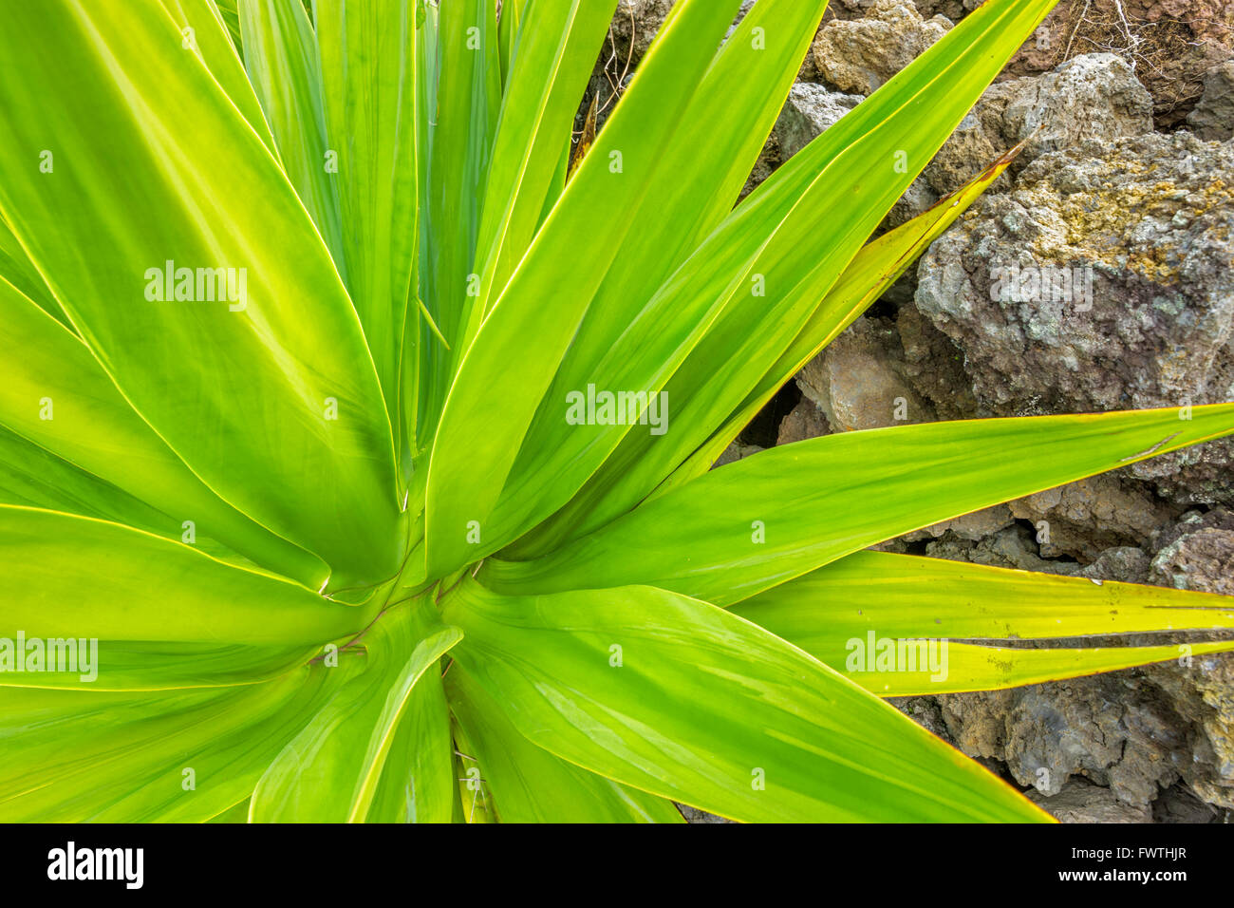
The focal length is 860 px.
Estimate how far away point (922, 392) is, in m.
0.881
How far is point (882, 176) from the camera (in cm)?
70.9
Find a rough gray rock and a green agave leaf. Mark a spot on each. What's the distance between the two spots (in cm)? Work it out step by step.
Rough gray rock: at (1044, 118), depth ≈ 84.0 cm
Green agave leaf: at (711, 710), depth ≈ 54.9 cm
Offset across the image ≈ 60.8 cm
Depth offset = 84.0 - 54.9 = 29.1 cm
Total distance = √(offset across the image² + depth offset²) = √(60.8² + 29.1²) = 67.4 cm
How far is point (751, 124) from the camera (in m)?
0.723
